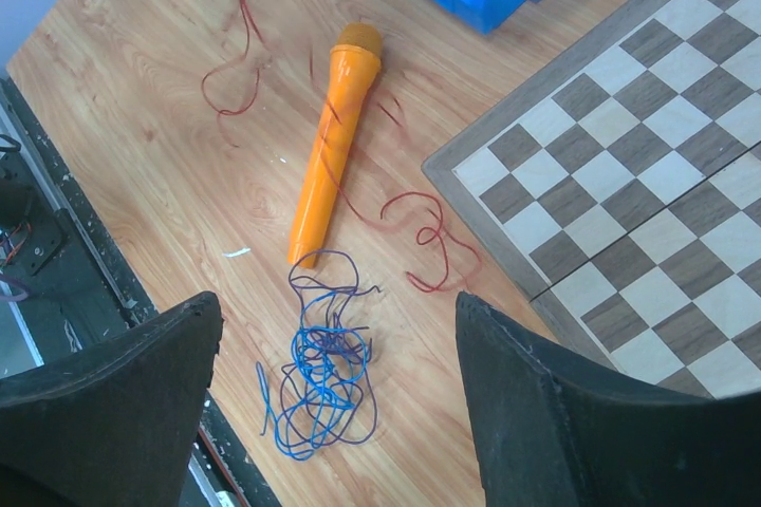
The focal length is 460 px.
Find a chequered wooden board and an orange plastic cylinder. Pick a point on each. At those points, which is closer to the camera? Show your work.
Chequered wooden board: pixel (647, 179), depth ≈ 32.0 cm
Orange plastic cylinder: pixel (329, 157), depth ≈ 41.3 cm
Depths: 32.0 < 41.3
Answer: chequered wooden board
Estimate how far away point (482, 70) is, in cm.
41.0
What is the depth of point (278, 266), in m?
0.446
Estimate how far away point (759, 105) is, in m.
0.304
